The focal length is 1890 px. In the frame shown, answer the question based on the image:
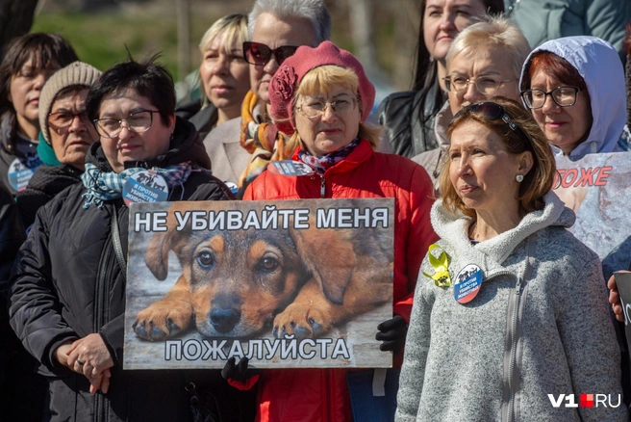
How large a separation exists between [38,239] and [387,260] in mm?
1896

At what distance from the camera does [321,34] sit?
1081 centimetres

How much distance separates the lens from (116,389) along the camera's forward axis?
8.35 metres

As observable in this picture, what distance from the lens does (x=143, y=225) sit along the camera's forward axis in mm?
8139

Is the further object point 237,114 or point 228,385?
point 237,114

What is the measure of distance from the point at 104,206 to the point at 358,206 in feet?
4.78

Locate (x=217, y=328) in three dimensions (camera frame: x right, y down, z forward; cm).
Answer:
(-41, 49, 791)

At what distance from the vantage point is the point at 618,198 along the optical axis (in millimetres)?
7491

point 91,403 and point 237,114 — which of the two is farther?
point 237,114

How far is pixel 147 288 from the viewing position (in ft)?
26.4

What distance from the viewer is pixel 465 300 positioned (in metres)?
6.89

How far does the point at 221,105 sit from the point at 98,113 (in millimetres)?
3169

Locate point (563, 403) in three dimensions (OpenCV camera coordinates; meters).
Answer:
(0.87, 0.68, 6.68)

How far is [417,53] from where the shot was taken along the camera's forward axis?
11632mm

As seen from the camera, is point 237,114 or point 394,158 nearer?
point 394,158

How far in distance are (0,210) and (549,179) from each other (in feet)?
11.1

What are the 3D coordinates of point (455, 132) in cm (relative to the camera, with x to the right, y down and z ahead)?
(54, -30, 724)

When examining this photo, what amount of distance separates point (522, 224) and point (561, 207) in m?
0.18

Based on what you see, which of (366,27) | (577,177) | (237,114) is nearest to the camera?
(577,177)

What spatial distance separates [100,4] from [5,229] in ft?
176

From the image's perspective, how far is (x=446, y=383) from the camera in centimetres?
695

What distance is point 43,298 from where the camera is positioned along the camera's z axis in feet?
28.1

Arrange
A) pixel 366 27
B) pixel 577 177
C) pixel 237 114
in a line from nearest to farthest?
pixel 577 177
pixel 237 114
pixel 366 27
